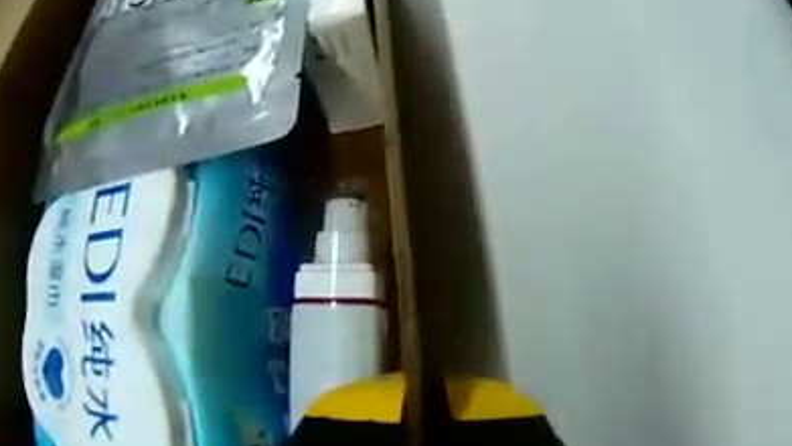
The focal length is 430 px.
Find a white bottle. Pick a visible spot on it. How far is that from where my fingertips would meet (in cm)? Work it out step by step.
Where the fingertips would meet: pixel (401, 351), depth ~ 12.4 cm
White bottle: pixel (337, 319), depth ~ 12.1 cm
Forward = object depth - fingertip depth = 12.1 - 12.4 = -0.3 cm
Right of the fingertips ~ -1.9 cm
Down from the fingertips ~ -1.1 cm
Distance = sqrt(forward**2 + right**2 + down**2) = sqrt((-0.3)**2 + (-1.9)**2 + (-1.1)**2) = 2.2 cm
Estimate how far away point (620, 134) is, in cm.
18.4
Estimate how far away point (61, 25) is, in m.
0.139
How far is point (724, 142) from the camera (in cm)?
18.0
